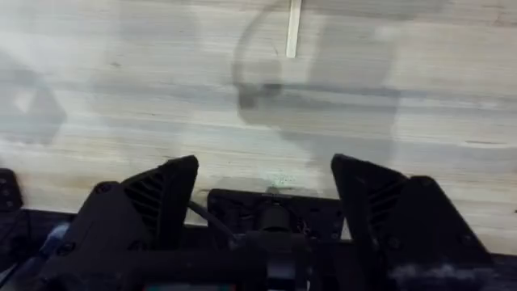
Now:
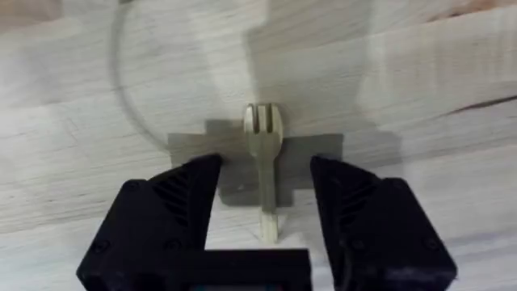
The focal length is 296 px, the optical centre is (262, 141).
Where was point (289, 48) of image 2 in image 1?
out of view
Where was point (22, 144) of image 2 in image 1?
out of view
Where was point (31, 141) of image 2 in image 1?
out of view
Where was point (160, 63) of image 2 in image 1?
out of view
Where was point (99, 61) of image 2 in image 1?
out of view
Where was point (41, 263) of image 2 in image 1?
[121, 33]
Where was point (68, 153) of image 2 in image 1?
out of view
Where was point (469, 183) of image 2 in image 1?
[411, 48]
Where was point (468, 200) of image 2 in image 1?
[408, 61]
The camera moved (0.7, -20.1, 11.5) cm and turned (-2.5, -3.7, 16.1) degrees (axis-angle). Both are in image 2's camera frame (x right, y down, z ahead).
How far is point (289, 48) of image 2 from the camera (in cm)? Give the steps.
Match in image 1: out of view, so can't triangulate
Estimated depth: about 17.3 cm
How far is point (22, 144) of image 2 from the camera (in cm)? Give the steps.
Match in image 1: out of view, so can't triangulate
Estimated depth: about 20.0 cm
